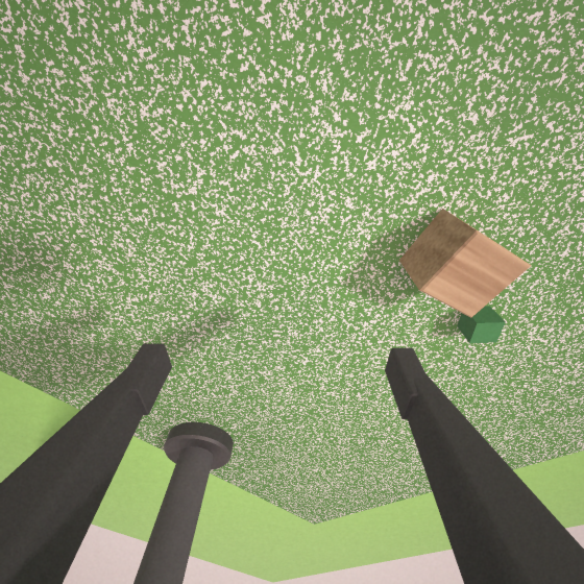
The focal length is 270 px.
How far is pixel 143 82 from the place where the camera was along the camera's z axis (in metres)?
0.16

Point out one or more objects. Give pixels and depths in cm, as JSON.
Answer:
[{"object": "cube", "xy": [460, 264], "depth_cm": 16.9}]

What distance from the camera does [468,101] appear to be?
163 millimetres

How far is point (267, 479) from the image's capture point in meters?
0.44

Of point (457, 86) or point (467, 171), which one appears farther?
point (467, 171)

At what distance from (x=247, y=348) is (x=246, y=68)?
22.6 cm

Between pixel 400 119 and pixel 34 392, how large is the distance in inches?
102.36

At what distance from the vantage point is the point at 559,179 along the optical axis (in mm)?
185

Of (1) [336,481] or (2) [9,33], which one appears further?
(1) [336,481]

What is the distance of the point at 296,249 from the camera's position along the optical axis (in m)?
0.22

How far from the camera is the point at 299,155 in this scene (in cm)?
18.2

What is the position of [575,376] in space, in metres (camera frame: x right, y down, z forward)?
(0.302, 0.091, 0.290)

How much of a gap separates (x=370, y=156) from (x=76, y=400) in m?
0.42

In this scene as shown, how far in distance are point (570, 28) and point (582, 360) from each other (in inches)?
11.34

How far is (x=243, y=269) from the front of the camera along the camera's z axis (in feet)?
0.76

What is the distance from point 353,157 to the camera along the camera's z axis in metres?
0.18

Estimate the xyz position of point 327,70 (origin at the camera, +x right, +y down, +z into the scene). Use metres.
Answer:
(0.021, -0.128, 0.157)
